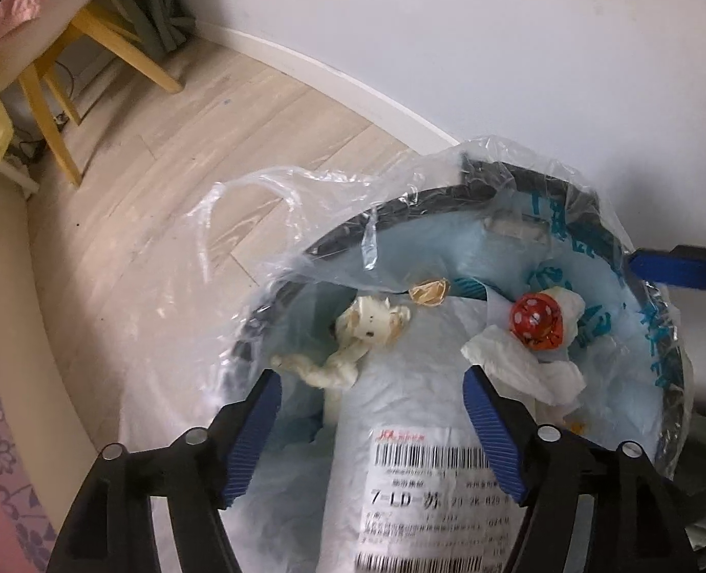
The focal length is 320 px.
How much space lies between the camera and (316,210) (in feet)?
0.653

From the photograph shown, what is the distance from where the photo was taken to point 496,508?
0.337 feet

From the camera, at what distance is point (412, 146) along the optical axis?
48.6 centimetres

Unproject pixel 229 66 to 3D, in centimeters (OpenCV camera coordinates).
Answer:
(-32.1, -55.3, 60.9)

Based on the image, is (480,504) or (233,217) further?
(233,217)

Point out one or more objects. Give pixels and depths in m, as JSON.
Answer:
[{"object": "white baseboard", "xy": [353, 88], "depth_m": 0.472}, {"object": "white wall", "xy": [528, 52], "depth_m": 0.202}, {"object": "pale plank floor", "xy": [252, 129], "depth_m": 0.541}]

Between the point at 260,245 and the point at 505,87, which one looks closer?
the point at 505,87

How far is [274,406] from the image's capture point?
0.334 feet

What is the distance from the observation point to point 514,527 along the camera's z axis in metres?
0.097

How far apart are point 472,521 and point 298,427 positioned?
0.094 meters

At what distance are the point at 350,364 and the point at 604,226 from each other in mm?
145

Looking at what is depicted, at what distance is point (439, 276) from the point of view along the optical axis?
17.1cm

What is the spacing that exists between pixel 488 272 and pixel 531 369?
0.197 feet

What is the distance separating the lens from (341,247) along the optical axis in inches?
4.91

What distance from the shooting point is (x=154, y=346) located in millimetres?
464

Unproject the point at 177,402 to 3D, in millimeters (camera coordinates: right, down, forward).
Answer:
(-294, 189, 440)

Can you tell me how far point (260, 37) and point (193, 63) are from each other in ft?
0.932

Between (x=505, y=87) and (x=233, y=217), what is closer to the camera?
(x=505, y=87)
